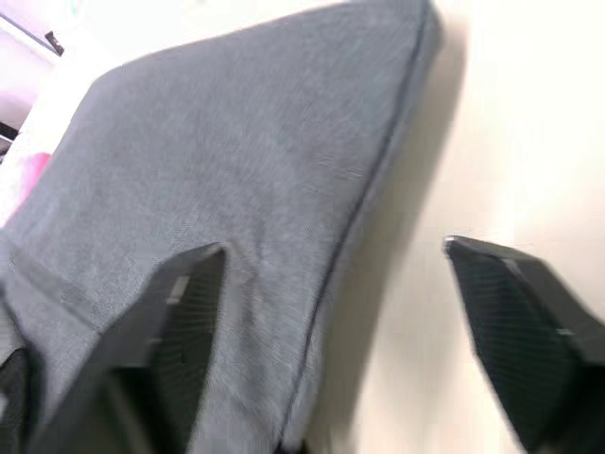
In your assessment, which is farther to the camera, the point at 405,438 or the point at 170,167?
the point at 170,167

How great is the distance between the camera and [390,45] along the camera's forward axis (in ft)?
0.46

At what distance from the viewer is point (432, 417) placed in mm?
104

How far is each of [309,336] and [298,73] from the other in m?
0.10

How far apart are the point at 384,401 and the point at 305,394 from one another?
0.03 m

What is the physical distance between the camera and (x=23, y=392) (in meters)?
0.18

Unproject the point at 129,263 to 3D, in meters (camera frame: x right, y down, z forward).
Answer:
(-0.078, 0.018, 0.167)

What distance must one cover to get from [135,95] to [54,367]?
0.15 m

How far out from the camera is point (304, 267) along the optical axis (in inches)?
4.75

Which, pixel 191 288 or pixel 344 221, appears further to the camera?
pixel 344 221

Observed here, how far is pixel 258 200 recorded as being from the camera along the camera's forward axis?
0.452 feet

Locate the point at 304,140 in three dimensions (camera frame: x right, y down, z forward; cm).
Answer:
(0.1, -3.0, 13.5)

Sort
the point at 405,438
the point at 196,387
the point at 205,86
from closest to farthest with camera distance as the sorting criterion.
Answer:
the point at 196,387
the point at 405,438
the point at 205,86

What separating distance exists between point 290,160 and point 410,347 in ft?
0.24

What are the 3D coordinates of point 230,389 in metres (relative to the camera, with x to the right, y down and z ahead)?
(-0.024, 0.054, 0.121)

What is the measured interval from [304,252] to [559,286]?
0.07 metres

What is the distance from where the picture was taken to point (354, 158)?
128 mm

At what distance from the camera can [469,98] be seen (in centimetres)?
14.4

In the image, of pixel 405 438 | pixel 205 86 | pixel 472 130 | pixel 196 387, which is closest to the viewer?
pixel 196 387

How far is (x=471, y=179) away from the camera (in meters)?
0.13

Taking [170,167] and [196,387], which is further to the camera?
[170,167]

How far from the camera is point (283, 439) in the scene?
0.348 ft

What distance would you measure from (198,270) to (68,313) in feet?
0.47
